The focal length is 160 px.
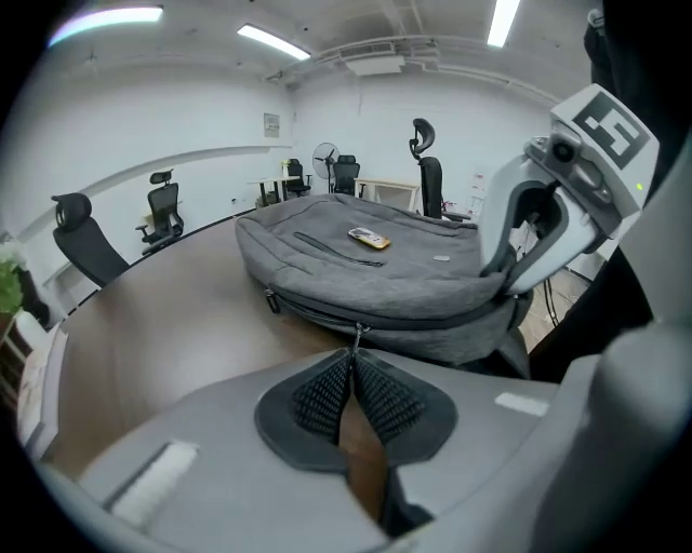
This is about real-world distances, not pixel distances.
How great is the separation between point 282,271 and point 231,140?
3.785 metres

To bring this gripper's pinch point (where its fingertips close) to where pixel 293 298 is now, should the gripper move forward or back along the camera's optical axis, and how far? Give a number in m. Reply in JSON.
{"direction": "forward", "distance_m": 0.046}

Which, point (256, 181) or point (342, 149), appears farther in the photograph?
point (342, 149)

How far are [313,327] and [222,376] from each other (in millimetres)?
109

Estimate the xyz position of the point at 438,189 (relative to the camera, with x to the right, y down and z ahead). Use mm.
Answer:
(462, -428, 729)

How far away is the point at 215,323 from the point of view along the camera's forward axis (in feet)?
0.559

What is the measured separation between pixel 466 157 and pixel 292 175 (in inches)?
136.20

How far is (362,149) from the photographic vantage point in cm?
278.7

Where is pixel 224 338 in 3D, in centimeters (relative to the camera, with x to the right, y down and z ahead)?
(-14.6, 7.8, 15.6)

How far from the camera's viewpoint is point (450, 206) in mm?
2533

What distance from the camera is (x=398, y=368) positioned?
74 millimetres

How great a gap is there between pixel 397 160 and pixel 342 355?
11.242 feet

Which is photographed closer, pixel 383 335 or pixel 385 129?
pixel 383 335

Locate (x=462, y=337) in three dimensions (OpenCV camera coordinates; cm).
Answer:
(9.8, 5.7, 11.9)

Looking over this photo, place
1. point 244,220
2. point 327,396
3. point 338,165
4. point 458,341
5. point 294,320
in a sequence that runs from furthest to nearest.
point 338,165, point 244,220, point 294,320, point 458,341, point 327,396

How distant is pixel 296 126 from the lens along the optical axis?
3.088 m

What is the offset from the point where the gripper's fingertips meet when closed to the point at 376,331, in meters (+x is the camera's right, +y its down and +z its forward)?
(0.015, -0.004, 0.022)

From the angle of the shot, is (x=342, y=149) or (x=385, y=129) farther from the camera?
(x=342, y=149)

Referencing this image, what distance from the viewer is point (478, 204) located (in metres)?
2.275

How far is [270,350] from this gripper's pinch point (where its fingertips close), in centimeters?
10.2

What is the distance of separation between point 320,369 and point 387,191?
3481 millimetres

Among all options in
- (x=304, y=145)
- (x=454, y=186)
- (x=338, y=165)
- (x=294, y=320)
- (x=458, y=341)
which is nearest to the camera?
(x=458, y=341)

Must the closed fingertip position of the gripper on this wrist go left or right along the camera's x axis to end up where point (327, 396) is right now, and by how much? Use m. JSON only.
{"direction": "left", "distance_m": 0.020}

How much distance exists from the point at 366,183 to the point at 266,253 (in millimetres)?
2839

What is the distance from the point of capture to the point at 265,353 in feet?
0.482

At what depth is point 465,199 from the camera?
7.725 feet

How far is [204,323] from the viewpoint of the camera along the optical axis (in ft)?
0.553
